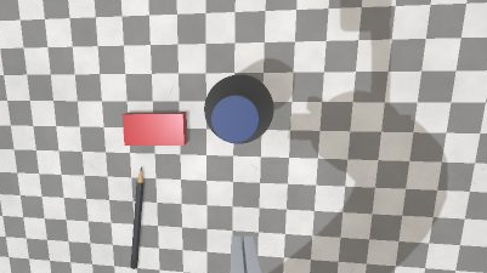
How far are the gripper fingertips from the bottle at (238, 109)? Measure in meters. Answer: Around 0.103 m to the bottle at (238, 109).
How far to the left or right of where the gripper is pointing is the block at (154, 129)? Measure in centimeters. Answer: That's 7.6 cm to the left.
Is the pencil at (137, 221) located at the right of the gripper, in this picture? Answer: No.
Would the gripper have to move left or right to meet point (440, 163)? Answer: Should be right.
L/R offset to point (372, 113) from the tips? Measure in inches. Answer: 6.6 in to the right to line up with point (372, 113).
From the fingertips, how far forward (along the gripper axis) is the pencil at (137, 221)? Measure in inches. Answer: 8.6 in forward.
